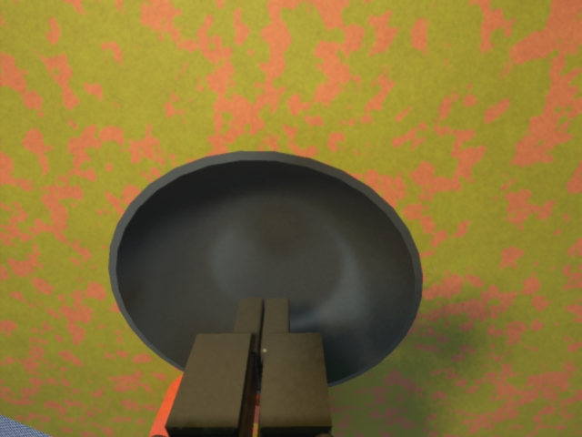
measured depth of pixel (x=542, y=149) (centimetres):
11.0
measured depth of the bowl near (x=265, y=251) (centimetres):
13.2
measured depth of pixel (x=546, y=61) (centimetres):
9.7
measured depth of pixel (x=66, y=320) (centimetres):
16.4
measured depth of pixel (x=379, y=4) (centimetres):
9.1
measured depth of pixel (x=77, y=297) (centimetres):
15.5
Distance (pixel (x=572, y=268), pixel (x=379, y=4)) (centimetres):
15.3
closest to lens, pixel (x=354, y=400) or pixel (x=572, y=268):
pixel (x=572, y=268)
